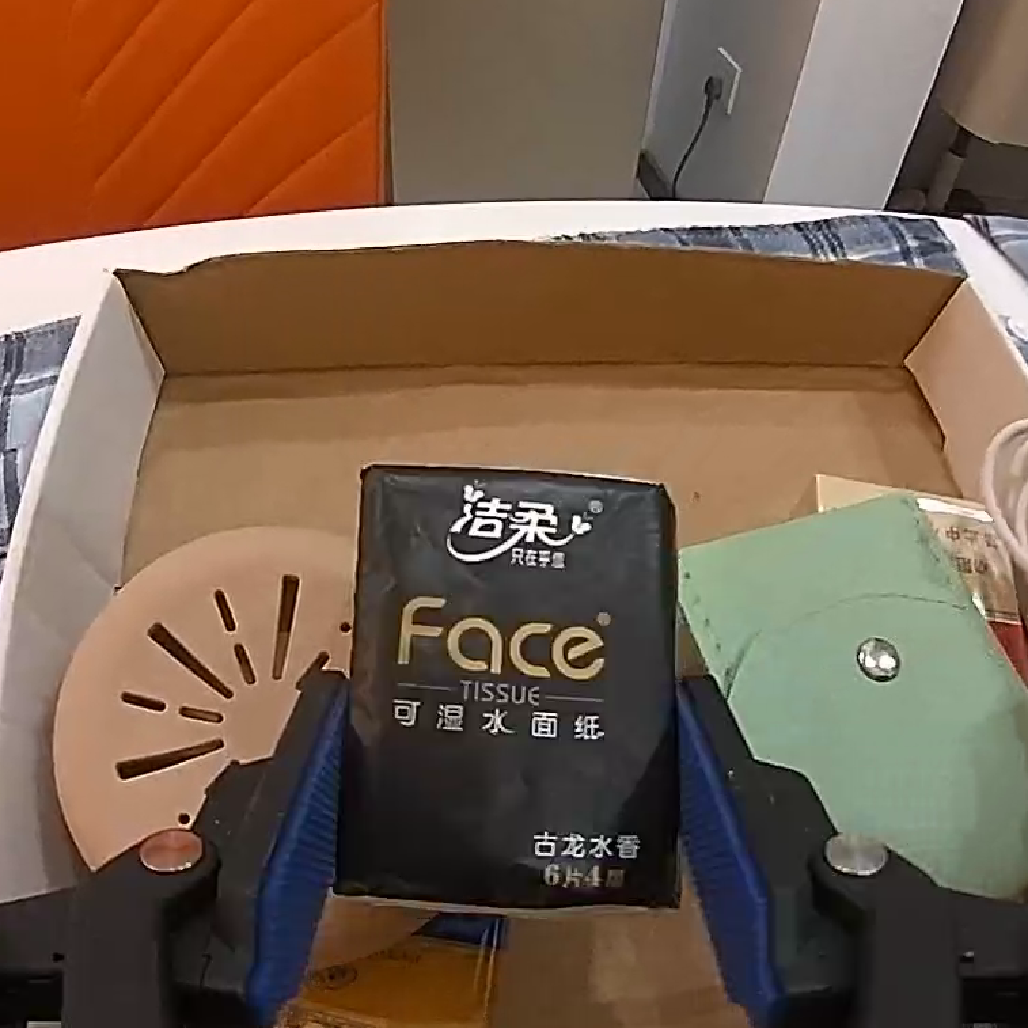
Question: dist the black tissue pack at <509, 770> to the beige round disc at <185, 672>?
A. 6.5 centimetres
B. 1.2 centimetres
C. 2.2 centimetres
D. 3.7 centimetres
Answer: A.

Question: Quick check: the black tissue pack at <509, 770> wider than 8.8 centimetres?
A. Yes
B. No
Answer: B.

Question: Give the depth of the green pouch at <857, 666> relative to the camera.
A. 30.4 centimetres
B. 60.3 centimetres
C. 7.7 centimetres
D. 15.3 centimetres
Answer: D.

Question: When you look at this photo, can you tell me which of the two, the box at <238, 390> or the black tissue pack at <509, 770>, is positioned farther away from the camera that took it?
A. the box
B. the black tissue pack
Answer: A.

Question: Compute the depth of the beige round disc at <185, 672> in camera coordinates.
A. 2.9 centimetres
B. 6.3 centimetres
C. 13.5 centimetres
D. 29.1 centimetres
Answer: C.

